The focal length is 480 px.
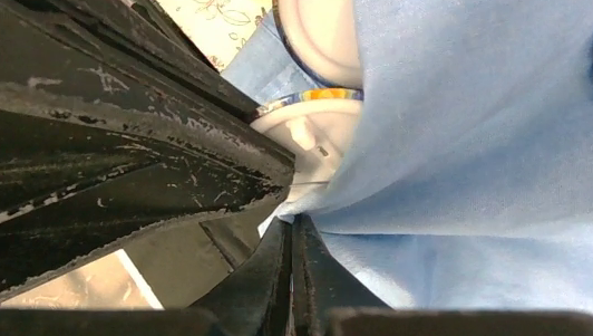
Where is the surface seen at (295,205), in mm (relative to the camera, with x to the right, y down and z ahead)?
(0, 11, 134)

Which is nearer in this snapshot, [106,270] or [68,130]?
[68,130]

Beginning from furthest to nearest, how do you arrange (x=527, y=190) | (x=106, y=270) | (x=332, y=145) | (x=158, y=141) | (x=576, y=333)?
(x=106, y=270)
(x=527, y=190)
(x=332, y=145)
(x=158, y=141)
(x=576, y=333)

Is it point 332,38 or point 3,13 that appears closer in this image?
point 3,13

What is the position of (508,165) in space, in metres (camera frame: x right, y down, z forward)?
(0.075, -0.001, 0.170)

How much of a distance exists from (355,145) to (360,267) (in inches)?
3.11

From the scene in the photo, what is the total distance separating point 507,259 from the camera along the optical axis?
207 millimetres

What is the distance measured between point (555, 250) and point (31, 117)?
7.86 inches

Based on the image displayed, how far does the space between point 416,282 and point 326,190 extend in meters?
0.095

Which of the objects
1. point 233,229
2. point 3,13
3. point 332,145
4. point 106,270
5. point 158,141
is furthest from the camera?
point 106,270

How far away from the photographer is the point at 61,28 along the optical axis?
0.070 m

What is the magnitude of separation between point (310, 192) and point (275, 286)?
0.137ft

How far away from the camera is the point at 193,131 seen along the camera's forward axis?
3.35 inches

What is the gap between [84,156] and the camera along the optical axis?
0.273 feet

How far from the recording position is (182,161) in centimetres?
9.1

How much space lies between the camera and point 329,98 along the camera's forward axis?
3.89 inches

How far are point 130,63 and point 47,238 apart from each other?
4.2 centimetres

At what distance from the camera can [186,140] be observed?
0.085 m

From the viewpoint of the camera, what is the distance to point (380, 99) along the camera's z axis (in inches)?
4.38

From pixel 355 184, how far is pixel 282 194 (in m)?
0.027

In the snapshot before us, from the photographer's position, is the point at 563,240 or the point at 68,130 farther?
the point at 563,240

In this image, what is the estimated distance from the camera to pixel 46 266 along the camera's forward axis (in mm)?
95

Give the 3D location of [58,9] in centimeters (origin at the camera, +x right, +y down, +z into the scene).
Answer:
(-3.6, -2.4, 7.3)
